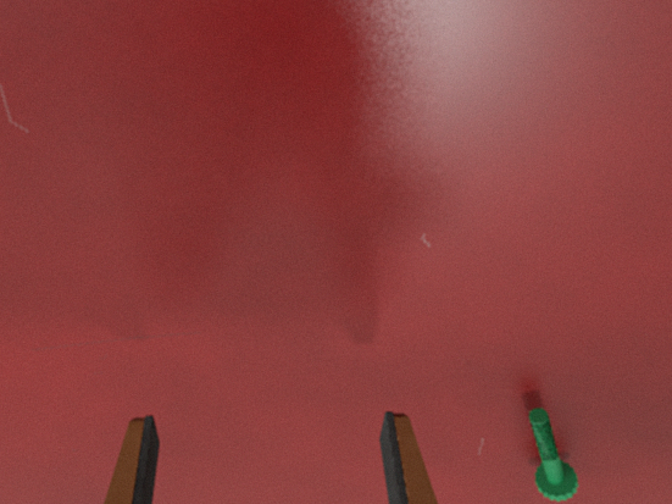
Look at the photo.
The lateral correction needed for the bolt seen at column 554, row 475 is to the right.
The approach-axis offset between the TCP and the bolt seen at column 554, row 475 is 0.4 in.
